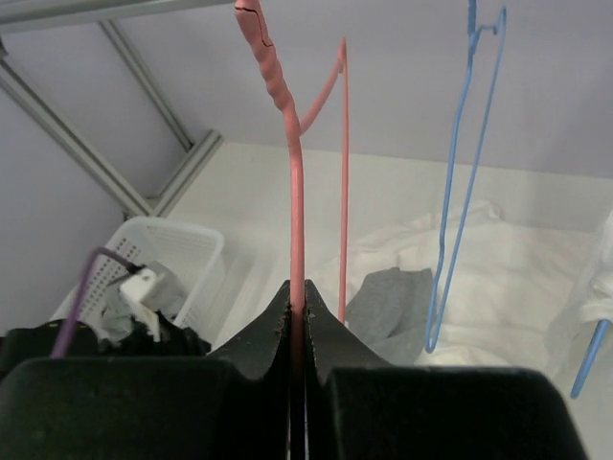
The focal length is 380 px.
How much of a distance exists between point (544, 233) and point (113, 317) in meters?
0.754

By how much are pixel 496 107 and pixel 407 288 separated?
34.6 cm

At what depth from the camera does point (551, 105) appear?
1.947 feet

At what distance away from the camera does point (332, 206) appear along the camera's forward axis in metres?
0.790

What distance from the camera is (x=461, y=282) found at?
594mm

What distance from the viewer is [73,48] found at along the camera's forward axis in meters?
0.772

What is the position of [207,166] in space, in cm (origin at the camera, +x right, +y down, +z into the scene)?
(-26.2, -17.7, 99.2)

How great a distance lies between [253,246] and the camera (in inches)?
30.79

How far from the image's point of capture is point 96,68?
32.37 inches

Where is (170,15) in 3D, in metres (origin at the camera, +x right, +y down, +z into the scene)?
(-0.274, -0.439, 0.750)

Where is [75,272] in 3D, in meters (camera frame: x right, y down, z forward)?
(-0.540, 0.092, 0.868)

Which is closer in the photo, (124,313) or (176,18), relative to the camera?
(124,313)

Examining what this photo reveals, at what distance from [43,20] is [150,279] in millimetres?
339

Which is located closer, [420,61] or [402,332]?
[402,332]

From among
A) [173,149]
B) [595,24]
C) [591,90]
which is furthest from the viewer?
[173,149]

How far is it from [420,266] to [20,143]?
787mm

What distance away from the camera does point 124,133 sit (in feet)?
3.008

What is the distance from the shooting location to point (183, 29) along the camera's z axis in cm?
76.5

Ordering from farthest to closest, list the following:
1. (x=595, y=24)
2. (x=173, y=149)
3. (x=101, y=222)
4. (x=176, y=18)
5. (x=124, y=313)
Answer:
(x=173, y=149) → (x=101, y=222) → (x=176, y=18) → (x=124, y=313) → (x=595, y=24)

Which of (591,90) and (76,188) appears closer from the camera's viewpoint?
(591,90)

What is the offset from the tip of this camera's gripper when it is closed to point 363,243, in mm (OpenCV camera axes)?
(110, 0, 555)

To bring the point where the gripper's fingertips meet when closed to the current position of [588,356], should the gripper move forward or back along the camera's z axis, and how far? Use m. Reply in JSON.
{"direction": "forward", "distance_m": 0.068}

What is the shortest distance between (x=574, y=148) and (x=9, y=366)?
808mm

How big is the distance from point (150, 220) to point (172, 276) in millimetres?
420

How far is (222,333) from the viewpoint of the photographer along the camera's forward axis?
68.0 cm

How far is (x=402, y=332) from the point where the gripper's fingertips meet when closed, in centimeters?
44.4

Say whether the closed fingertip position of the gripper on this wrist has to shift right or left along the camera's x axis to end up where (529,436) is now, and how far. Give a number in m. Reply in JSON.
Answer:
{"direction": "right", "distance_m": 0.022}
